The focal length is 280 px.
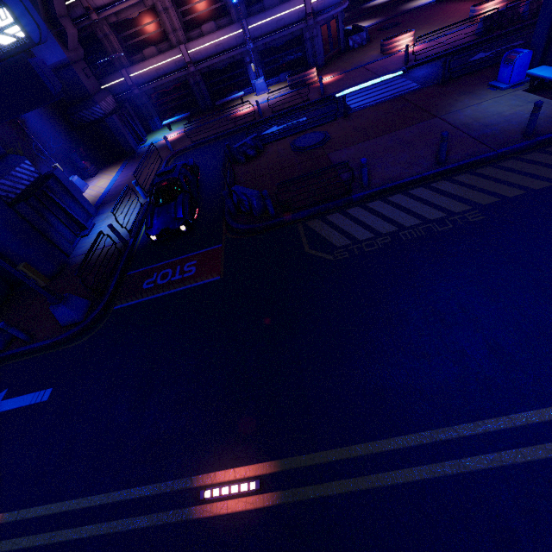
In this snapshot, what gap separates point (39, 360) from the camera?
922 cm

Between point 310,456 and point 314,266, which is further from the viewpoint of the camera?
point 314,266

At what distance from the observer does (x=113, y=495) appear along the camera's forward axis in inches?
227

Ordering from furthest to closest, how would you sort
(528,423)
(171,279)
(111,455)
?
1. (171,279)
2. (111,455)
3. (528,423)

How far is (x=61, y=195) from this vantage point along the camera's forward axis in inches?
552

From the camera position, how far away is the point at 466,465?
455 cm

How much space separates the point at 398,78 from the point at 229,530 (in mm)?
22412

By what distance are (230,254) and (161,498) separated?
23.0 ft

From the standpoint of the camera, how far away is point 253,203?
421 inches

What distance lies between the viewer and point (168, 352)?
7.91m

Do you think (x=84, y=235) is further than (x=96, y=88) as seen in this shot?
No

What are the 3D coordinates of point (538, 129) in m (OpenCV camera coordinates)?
(9.10, -5.07, 9.56)

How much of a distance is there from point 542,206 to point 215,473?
10.6m

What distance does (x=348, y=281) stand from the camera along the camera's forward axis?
7.76 meters

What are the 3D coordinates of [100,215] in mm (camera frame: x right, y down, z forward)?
(-9946, -3446, 15641)

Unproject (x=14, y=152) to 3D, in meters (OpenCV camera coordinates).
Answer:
(-15.38, -7.27, 16.22)

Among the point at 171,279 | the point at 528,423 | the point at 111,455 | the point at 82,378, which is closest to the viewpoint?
the point at 528,423

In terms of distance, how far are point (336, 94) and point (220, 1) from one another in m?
11.9

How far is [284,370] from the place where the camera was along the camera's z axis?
6.55 meters

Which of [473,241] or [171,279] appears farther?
[171,279]

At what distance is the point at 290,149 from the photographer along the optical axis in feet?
46.8

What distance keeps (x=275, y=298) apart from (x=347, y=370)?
291cm

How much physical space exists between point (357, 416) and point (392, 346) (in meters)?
1.72
